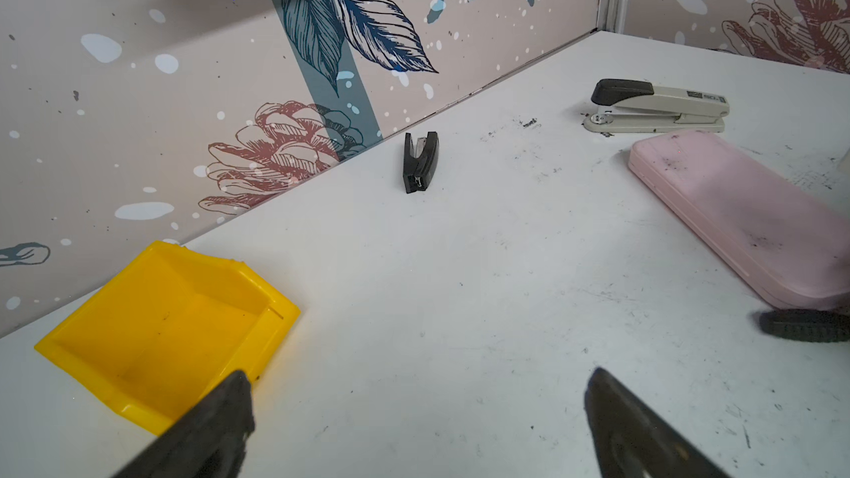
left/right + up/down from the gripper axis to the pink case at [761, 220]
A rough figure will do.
It's 30 cm right and 6 cm down.
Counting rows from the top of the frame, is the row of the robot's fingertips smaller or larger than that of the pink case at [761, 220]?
The row number is larger for the robot's fingertips.
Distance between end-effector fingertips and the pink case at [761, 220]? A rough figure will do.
Around 35 cm to the pink case.
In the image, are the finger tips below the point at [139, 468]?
No.
